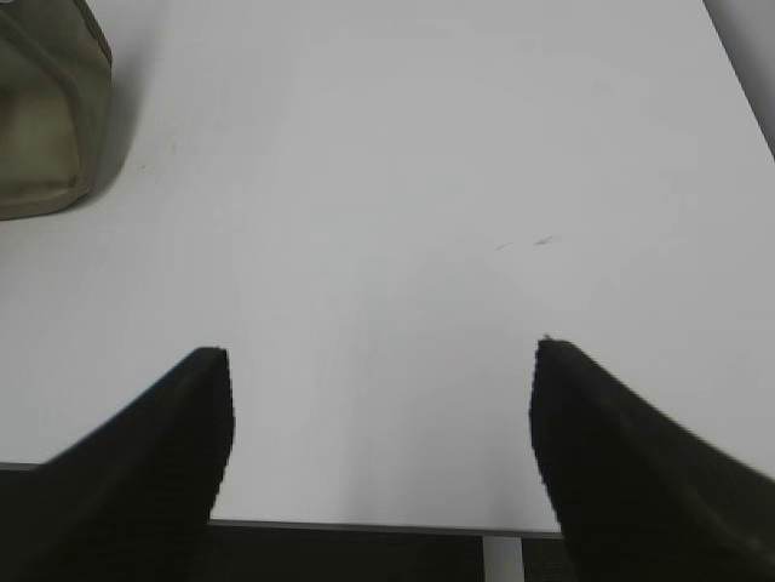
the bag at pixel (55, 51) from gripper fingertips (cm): 35
